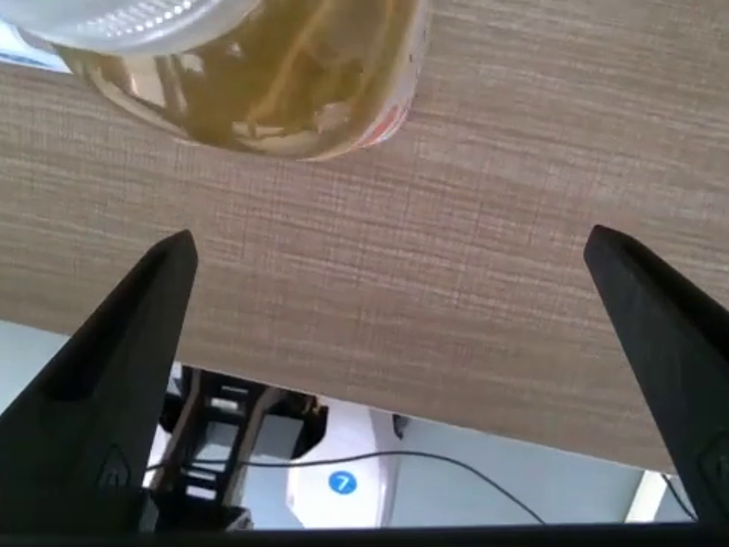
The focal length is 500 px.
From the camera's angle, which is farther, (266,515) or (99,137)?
(266,515)

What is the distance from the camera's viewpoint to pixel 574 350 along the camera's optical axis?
22.2 cm

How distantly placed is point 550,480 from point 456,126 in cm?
104.3

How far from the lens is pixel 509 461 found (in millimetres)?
1050

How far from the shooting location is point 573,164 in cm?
20.2

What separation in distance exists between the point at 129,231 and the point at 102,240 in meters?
0.01

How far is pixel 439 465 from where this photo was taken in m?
1.07

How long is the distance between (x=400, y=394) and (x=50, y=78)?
0.704 feet

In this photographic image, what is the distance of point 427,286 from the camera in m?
0.22

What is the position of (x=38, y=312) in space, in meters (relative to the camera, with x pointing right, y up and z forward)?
(-0.166, -0.020, 0.247)

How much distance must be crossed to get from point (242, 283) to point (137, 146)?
0.253 ft

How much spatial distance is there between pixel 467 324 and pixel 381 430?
798 millimetres

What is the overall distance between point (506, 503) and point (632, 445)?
0.96m

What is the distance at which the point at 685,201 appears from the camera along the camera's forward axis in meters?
0.20

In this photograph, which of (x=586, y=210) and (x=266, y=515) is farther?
(x=266, y=515)

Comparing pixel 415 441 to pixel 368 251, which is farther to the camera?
pixel 415 441

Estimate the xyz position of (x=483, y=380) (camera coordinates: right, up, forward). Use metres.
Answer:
(0.055, -0.050, 0.231)

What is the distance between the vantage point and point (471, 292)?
220 millimetres

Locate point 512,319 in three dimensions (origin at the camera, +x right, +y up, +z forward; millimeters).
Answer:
(65, -21, 222)

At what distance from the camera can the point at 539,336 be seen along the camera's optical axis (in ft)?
0.73

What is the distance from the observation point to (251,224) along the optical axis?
0.732 ft
